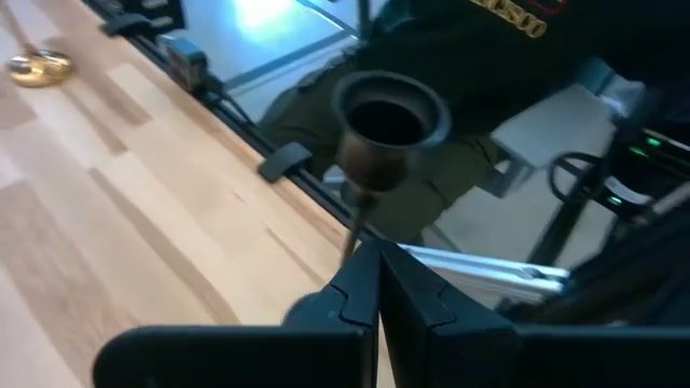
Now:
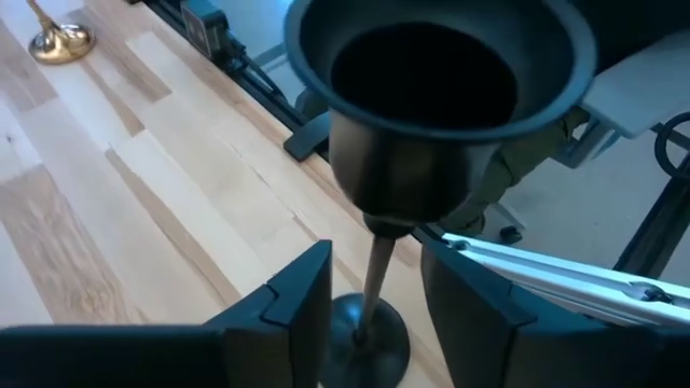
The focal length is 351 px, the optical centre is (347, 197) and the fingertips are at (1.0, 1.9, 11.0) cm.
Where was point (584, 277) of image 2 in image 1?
[492, 267]
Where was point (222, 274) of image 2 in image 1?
[204, 278]
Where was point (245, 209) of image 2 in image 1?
[224, 224]
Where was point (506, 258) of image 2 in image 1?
[437, 258]
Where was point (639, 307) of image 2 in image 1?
[526, 284]
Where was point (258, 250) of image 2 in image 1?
[236, 258]
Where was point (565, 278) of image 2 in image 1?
[478, 269]
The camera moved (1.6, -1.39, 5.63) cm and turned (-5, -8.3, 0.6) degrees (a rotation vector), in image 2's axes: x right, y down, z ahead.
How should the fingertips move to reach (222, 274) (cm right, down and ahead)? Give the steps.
Match in image 1: (204, 278)
Lens distortion: small
With the camera's turn undone = (204, 278) rotated by (5, 8.3, -0.6) degrees = (263, 244)
Shift in x = 263 - 222 = 41 px
Pixels from centre = 263 - 347 = -84 px
Depth = (focal length * move right - pixels from centre * move ahead) / shift = (351 * 1.6 - (-84) * 5.63) / 41 = (561.6 - (-472.92)) / 41 = 1034.52 / 41 = 25.2 cm
Right of the camera = (x - centre x) * depth / focal length = (222 - 347) * 25.2 / 351 = -9.0 cm
Down from the camera = (y - centre y) * depth / focal length = (274 - 197) * 25.2 / 351 = 5.5 cm
Offset = (right, down, depth) - fingertips = (-9.0, 5.5, 25.2) - (1.0, 1.9, 11.0) = (-10.0, 3.6, 14.2) cm
Between the fingers? no
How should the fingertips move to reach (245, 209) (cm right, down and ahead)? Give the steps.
Match in image 1: (224, 224)
Lens distortion: small
With the camera's turn undone = (224, 224) rotated by (5, 8.3, -0.6) degrees = (279, 194)
Shift in x = 279 - 245 = 34 px
Pixels from centre = 279 - 347 = -68 px
Depth = (focal length * move right - pixels from centre * move ahead) / shift = (351 * 1.6 - (-68) * 5.63) / 34 = (561.6 - (-382.84)) / 34 = 944.44 / 34 = 27.8 cm
Right of the camera = (x - centre x) * depth / focal length = (245 - 347) * 27.8 / 351 = -8.1 cm
Down from the camera = (y - centre y) * depth / focal length = (209 - 197) * 27.8 / 351 = 1.0 cm
Offset = (right, down, depth) - fingertips = (-8.1, 1.0, 27.8) - (1.0, 1.9, 11.0) = (-9.1, -0.9, 16.8) cm
Between the fingers? no
